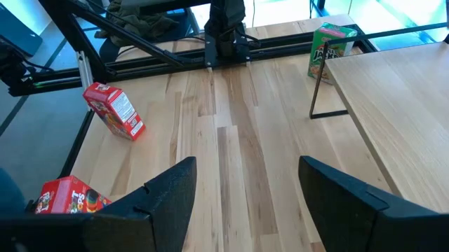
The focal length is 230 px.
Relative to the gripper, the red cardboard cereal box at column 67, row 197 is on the left.
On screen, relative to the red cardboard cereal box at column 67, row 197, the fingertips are higher.
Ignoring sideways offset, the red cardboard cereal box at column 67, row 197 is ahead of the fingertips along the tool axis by 0.156 m.
